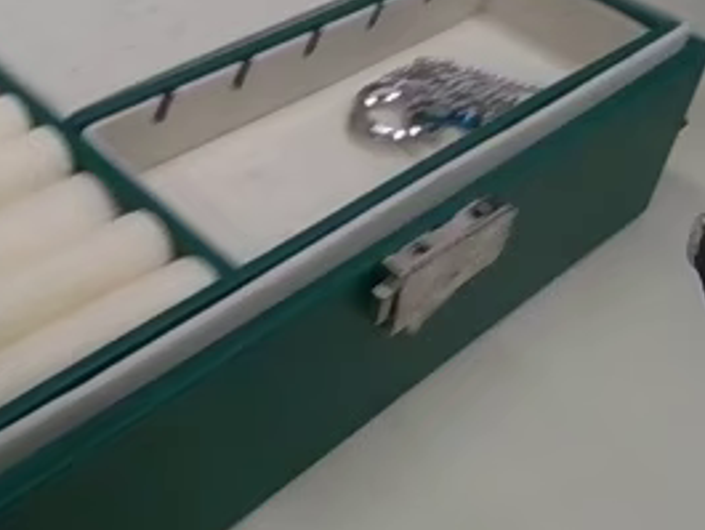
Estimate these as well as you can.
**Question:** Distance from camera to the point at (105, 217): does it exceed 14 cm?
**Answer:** yes

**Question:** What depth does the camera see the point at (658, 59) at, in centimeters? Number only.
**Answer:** 26.0

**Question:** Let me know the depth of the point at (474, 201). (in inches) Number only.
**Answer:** 8.4

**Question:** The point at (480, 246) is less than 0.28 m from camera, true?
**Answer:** yes

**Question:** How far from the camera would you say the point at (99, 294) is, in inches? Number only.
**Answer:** 7.3

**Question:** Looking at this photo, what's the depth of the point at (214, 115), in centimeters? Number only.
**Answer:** 23.6

